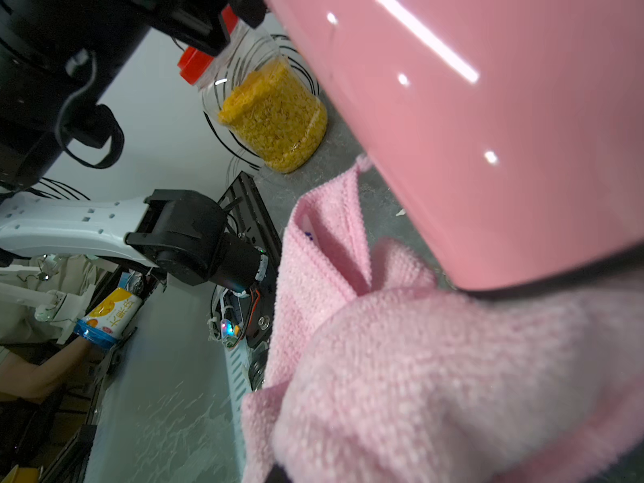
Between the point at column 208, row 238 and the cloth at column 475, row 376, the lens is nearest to the cloth at column 475, row 376.
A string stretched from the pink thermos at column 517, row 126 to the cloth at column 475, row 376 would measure 0.041 m.
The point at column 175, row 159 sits 0.573 m from the camera.
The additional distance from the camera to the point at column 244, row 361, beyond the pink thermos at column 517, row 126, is 0.282 m.
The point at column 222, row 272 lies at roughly 0.337 m from the camera.
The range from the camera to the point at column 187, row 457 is 0.320 m.
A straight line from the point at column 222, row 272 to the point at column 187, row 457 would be 0.202 m long.
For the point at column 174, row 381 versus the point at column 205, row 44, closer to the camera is the point at column 205, row 44.
